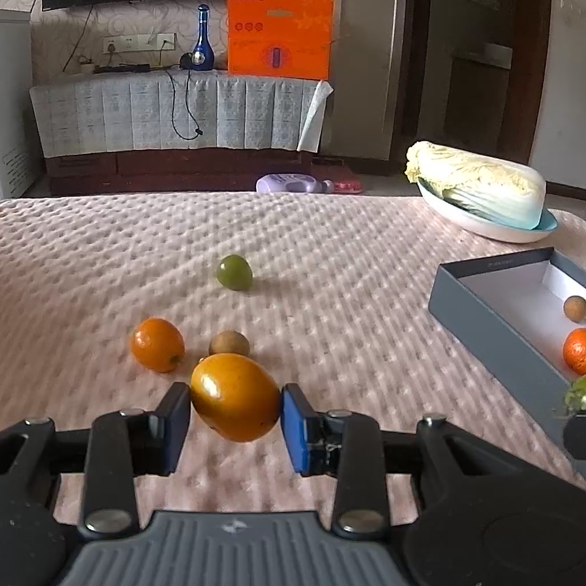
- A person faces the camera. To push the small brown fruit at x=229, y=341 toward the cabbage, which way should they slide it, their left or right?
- left
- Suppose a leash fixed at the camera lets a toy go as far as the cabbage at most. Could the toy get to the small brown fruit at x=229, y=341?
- yes
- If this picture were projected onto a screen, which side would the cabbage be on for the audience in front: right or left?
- right
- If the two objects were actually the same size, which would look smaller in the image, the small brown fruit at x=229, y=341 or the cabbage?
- the cabbage
